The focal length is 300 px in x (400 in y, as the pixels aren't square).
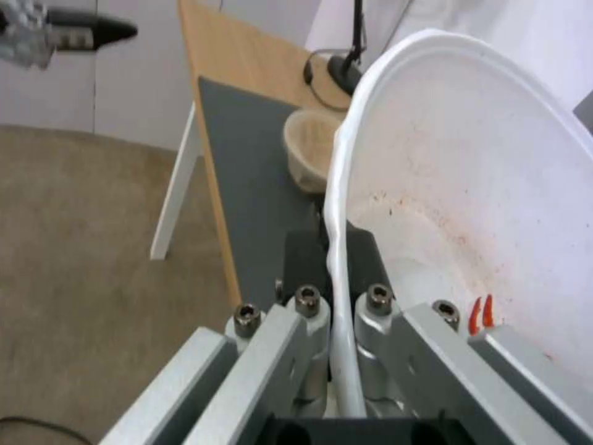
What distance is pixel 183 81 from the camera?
4.275 feet

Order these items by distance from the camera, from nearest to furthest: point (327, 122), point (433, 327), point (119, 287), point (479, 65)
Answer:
1. point (433, 327)
2. point (479, 65)
3. point (327, 122)
4. point (119, 287)

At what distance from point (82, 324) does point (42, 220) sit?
1.123 feet

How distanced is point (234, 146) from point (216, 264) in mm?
806

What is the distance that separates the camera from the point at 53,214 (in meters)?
1.07

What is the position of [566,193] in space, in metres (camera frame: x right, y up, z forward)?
(0.162, 0.012, 0.178)

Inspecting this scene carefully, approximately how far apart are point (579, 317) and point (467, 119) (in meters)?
0.11

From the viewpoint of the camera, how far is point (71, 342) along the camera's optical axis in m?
0.91

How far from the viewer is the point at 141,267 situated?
1.12 meters

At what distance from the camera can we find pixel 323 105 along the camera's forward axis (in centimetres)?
80.0

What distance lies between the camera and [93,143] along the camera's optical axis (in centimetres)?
129.3

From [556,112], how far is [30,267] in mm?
1288

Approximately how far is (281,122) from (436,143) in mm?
498

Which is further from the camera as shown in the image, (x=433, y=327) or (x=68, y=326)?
(x=68, y=326)

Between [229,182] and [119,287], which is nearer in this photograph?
[229,182]

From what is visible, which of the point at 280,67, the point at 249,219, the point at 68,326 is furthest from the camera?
the point at 68,326

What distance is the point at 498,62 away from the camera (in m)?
0.16

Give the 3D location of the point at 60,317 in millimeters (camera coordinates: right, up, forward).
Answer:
(-738, -227, 926)

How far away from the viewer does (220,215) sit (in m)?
0.46

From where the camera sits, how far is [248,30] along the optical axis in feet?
2.70

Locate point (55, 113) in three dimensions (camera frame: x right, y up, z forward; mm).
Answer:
(-988, 330, 1218)

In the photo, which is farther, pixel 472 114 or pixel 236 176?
pixel 236 176

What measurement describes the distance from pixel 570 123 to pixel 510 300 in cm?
8.9
